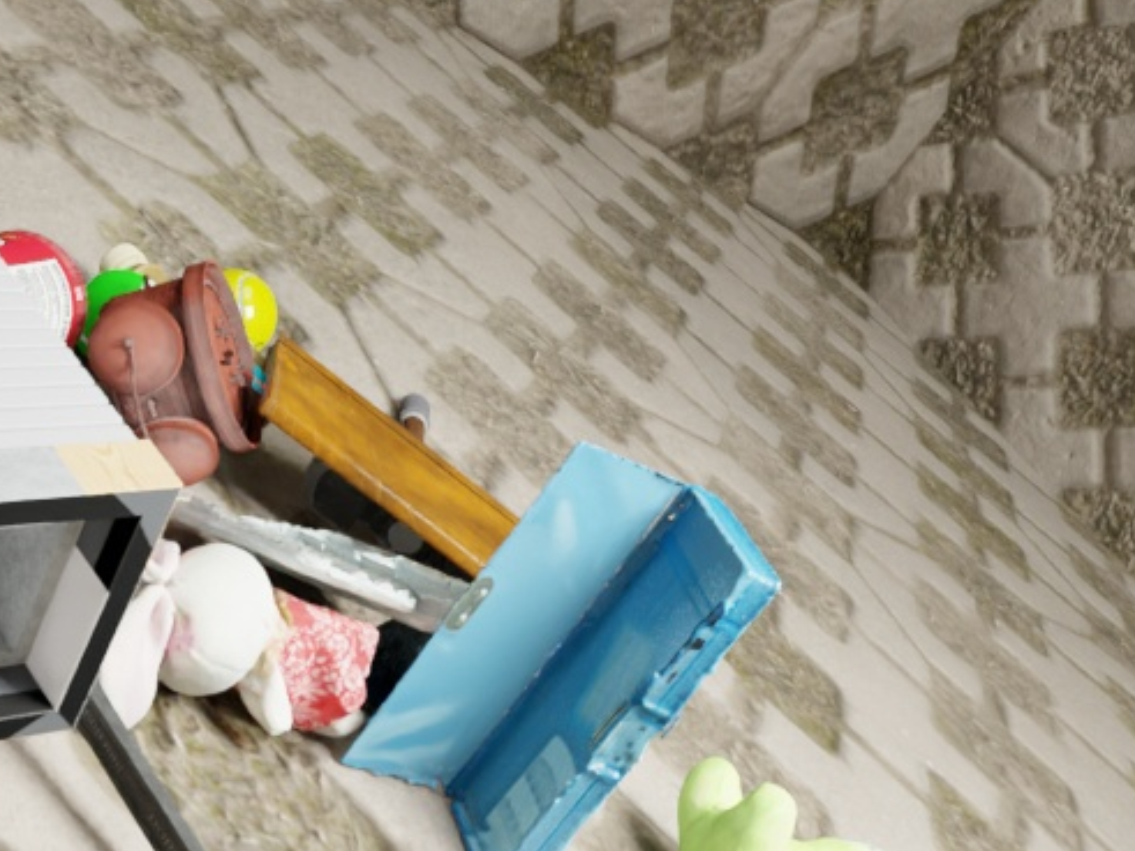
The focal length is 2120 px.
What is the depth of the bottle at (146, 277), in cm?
143.4
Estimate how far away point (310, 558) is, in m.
1.179
